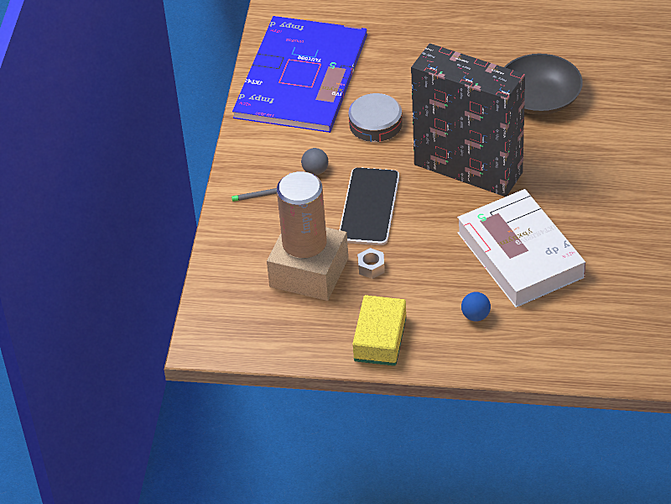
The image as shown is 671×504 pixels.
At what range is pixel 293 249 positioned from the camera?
2.93m

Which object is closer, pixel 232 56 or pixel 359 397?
pixel 359 397

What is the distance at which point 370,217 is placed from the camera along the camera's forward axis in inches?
120.50

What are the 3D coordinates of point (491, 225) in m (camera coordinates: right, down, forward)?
(0.233, -0.040, 2.999)

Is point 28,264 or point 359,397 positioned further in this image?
point 359,397

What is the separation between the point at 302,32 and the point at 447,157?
0.41m

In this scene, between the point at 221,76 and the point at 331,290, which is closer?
the point at 331,290

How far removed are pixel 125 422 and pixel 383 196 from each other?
2.658 ft

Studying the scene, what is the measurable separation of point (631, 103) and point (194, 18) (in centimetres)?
174.2

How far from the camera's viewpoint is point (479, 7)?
3390 mm

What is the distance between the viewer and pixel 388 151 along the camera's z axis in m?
3.17

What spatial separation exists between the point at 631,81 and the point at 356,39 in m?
0.46

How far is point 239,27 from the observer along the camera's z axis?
469.1 centimetres

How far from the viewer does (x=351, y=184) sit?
3.11 metres

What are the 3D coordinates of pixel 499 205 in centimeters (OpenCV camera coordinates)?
(24.8, -7.0, 302.6)

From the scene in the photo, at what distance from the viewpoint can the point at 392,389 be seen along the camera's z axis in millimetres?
2860

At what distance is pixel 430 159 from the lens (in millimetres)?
3113
